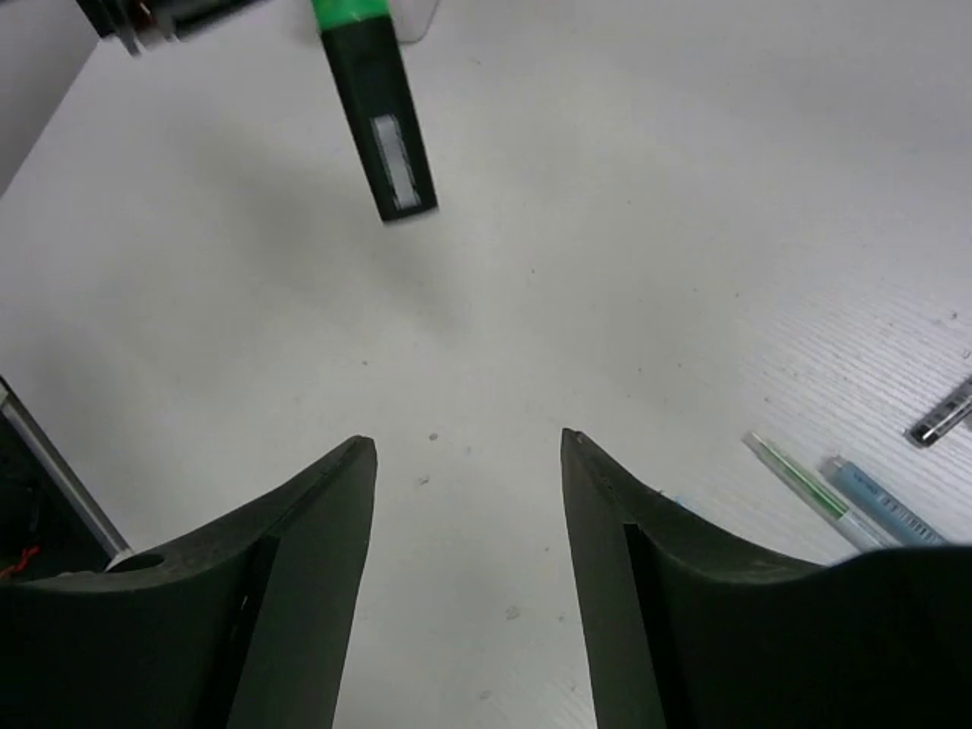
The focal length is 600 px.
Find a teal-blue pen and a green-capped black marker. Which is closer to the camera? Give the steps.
Teal-blue pen: at (848, 479), depth ≈ 26.9 cm
Green-capped black marker: at (359, 38), depth ≈ 21.6 cm
Compare the depths: 21.6 < 26.9
Answer: green-capped black marker
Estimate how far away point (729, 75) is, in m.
0.335
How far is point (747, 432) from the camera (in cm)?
29.7
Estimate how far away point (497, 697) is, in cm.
31.7
